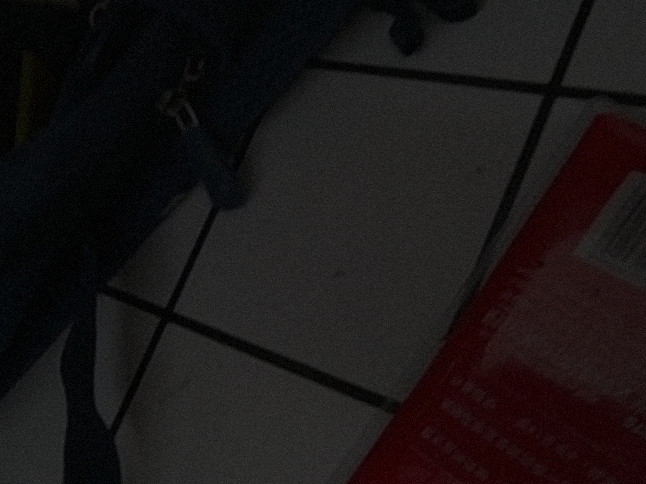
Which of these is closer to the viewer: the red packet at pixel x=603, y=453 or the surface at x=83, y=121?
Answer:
red packet at pixel x=603, y=453
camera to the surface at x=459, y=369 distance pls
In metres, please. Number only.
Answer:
0.202
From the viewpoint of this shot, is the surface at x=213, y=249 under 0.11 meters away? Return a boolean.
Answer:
false
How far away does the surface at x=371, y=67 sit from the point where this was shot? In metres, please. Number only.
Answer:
0.266
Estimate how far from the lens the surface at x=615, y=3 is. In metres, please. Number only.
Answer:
0.231
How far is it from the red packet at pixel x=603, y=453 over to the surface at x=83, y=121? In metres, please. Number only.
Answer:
0.168
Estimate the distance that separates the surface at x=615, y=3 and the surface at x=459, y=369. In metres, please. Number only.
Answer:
0.115
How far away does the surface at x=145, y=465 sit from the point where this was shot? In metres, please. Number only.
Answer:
0.246
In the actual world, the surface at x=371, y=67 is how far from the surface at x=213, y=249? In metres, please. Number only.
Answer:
0.080
